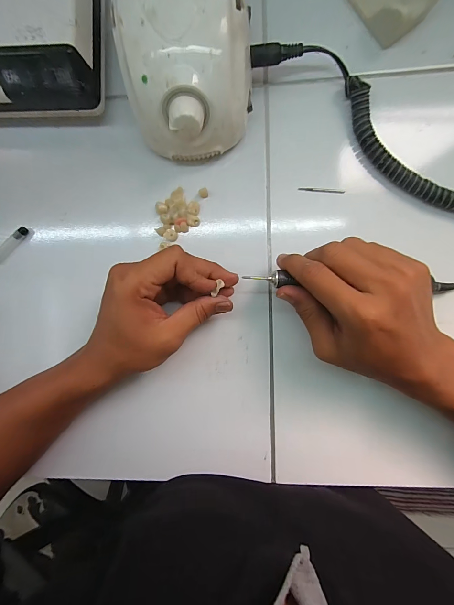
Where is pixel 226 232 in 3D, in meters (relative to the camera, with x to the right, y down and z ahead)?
(-0.001, -0.071, 0.299)

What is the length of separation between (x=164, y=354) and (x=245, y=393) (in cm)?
10.6

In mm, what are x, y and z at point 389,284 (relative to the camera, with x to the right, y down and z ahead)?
(112, -12, 202)

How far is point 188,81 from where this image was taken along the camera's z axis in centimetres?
22.4

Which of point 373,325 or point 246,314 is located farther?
point 246,314

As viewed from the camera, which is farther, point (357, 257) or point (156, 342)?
point (156, 342)

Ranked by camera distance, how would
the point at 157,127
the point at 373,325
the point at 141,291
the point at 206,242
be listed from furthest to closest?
the point at 206,242 > the point at 157,127 > the point at 141,291 > the point at 373,325

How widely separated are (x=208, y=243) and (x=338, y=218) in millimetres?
132

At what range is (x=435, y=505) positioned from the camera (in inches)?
42.91

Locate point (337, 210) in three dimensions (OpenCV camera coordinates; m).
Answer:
(0.110, -0.091, 0.291)

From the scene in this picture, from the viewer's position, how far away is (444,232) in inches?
11.04

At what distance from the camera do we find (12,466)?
0.29m

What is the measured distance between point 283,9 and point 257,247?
0.743 ft

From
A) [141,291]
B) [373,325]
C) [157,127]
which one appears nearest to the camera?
[373,325]

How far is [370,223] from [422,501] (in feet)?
4.28

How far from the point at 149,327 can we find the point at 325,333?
0.14 m

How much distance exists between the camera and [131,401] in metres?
0.30

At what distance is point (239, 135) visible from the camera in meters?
0.27

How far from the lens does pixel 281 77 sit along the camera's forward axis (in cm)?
28.5

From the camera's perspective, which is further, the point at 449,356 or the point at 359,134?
the point at 359,134

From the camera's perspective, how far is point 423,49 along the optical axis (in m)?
0.27

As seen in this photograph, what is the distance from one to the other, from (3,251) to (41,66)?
176 millimetres

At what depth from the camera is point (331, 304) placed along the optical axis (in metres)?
0.21
